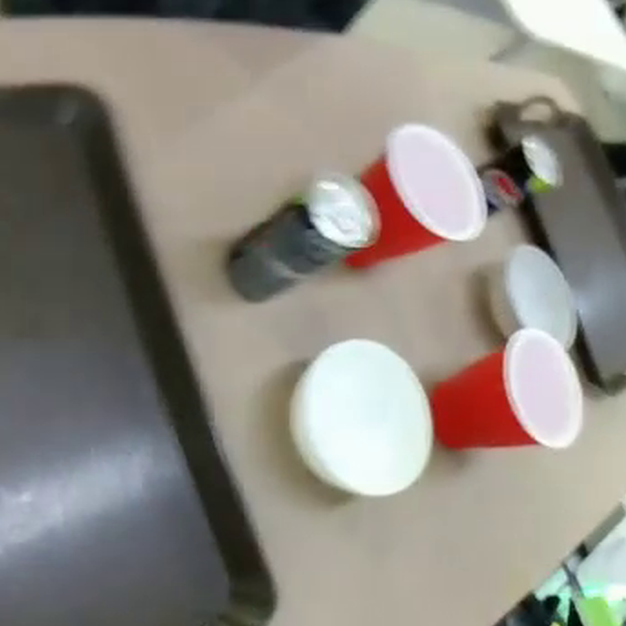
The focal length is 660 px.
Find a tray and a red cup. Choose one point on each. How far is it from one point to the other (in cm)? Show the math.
Tray: pixel (2, 472), depth ≈ 35.7 cm
Red cup: pixel (426, 190), depth ≈ 49.6 cm
Offset in the image plane ≈ 33.6 cm
Depth offset = 49.6 - 35.7 = 13.9 cm
Straight-line distance = √(offset in the image plane² + depth offset²) = √(33.6² + 13.9²) = 36.4 cm
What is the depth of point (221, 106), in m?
0.53
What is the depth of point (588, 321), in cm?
79.9
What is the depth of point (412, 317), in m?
0.61
